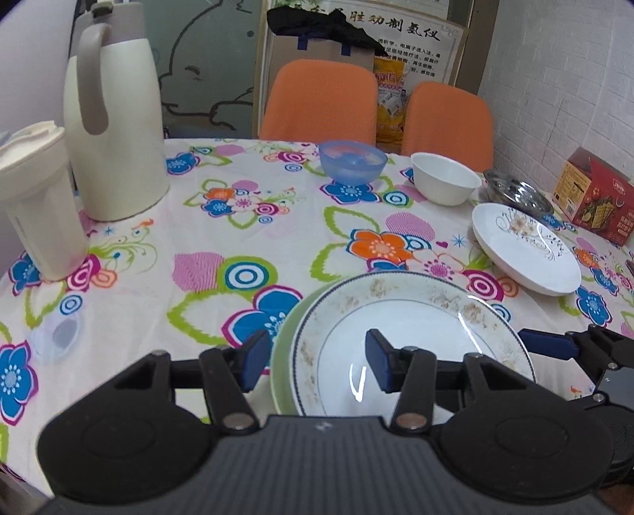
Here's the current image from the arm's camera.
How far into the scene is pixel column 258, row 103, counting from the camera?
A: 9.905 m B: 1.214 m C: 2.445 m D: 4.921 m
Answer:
B
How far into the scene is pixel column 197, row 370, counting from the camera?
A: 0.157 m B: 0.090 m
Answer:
B
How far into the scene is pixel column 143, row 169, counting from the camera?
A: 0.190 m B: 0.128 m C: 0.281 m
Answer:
C
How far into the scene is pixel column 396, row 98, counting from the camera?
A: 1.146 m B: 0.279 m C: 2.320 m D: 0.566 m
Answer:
A
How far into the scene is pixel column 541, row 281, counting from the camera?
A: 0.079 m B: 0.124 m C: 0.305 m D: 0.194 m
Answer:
C
